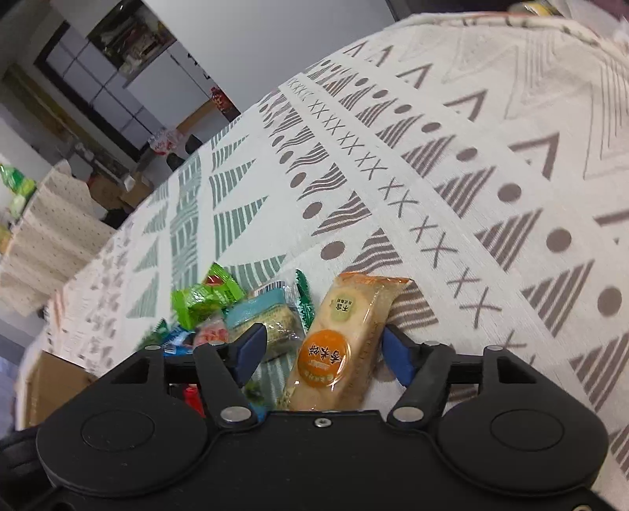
1. Depth to the surface at <159, 336>, please. Report lengths in cm.
24.0 centimeters
2. Depth to the orange-labelled cracker pack at <342, 340>, please. Report lengths in cm.
12.8 centimeters
3. Depth to the surface at <496, 43>, please. Report lengths in cm.
19.3 centimeters
